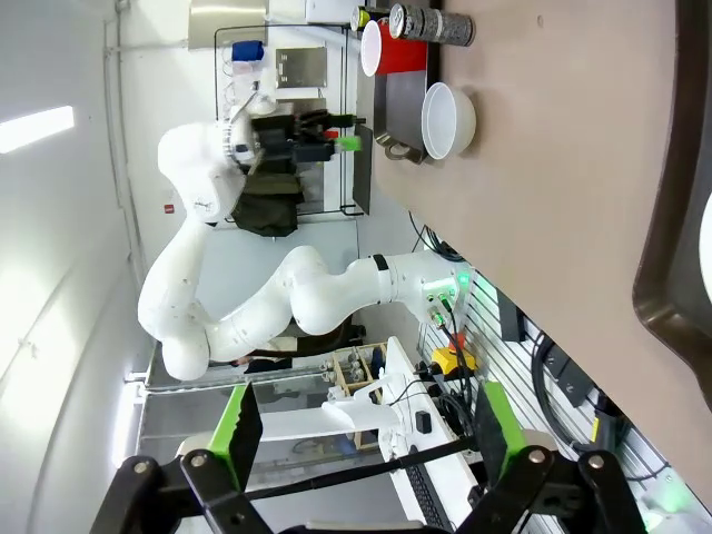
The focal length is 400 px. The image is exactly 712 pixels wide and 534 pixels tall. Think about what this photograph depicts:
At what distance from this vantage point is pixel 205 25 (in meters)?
3.234

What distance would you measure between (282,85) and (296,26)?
0.655 metres

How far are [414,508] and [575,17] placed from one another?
4.675ft

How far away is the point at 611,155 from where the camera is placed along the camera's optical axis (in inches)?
12.36

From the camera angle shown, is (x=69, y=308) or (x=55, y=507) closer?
(x=55, y=507)

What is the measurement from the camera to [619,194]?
0.313 metres

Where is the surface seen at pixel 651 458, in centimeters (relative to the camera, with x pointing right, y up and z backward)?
(39.6, -24.9, -40.9)

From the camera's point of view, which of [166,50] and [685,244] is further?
[166,50]

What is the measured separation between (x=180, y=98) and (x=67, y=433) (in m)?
3.215

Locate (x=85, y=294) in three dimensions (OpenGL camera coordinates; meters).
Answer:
(-2.268, -0.146, -2.772)

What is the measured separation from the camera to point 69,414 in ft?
7.759

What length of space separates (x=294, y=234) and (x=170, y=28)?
2.813 meters

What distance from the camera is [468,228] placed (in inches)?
23.45

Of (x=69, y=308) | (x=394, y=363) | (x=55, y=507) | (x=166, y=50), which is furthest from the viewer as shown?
(x=166, y=50)

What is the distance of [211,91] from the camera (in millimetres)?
3568

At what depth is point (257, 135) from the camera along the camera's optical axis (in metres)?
0.601

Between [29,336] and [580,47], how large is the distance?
293.1cm

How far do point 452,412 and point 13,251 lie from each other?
2.582 m

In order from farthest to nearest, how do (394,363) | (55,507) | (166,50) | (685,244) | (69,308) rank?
(166,50)
(69,308)
(55,507)
(394,363)
(685,244)

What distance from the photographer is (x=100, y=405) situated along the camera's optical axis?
2.873 m

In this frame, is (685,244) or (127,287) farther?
(127,287)

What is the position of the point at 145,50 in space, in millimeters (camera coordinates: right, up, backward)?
(-2147, 2242, -3159)

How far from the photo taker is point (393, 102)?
782 millimetres
